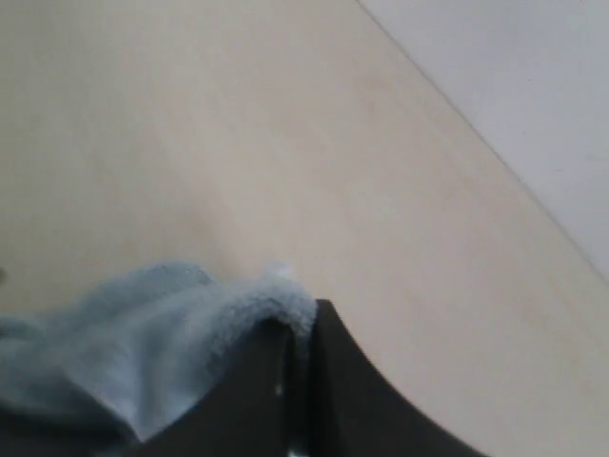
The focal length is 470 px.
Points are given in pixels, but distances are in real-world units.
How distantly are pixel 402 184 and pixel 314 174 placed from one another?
0.300ft

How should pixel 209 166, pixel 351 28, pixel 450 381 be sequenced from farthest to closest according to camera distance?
1. pixel 351 28
2. pixel 209 166
3. pixel 450 381

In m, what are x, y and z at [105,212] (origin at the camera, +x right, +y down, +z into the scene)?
(-0.171, 0.003, 0.409)

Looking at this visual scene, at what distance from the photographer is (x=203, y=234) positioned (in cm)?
41.6

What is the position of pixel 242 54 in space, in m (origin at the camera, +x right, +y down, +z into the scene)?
(-0.067, -0.172, 0.523)

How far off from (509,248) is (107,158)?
0.40m

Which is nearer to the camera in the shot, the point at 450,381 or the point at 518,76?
the point at 450,381

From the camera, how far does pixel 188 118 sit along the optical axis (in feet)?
1.54

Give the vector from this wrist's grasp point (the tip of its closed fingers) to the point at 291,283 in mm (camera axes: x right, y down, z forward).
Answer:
(-9, 33, 290)

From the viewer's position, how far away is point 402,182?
1.580 ft

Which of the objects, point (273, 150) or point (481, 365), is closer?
point (481, 365)

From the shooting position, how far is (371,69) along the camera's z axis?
1.796ft

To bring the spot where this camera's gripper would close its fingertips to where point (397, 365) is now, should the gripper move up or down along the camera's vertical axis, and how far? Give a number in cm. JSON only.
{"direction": "down", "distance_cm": 9.9}

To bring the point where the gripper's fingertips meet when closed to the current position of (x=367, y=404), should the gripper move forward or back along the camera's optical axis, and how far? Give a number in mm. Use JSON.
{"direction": "back", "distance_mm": 47}

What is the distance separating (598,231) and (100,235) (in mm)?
457

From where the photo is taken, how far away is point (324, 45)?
55.2 cm

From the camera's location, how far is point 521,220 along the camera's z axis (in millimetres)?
486

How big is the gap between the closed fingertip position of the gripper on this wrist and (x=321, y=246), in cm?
31.2

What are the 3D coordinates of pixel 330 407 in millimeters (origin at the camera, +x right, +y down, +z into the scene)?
(4, 31, 74)

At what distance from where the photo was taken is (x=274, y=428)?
0.215 ft

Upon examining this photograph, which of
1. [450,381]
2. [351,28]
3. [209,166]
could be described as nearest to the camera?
[450,381]

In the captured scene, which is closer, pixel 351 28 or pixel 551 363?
pixel 551 363

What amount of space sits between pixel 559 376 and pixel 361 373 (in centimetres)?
41.8

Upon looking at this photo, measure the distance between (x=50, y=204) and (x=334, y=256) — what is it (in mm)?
250

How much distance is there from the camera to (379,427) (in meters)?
0.07

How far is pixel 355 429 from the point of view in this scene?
0.215 ft

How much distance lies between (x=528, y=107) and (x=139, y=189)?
0.38 meters
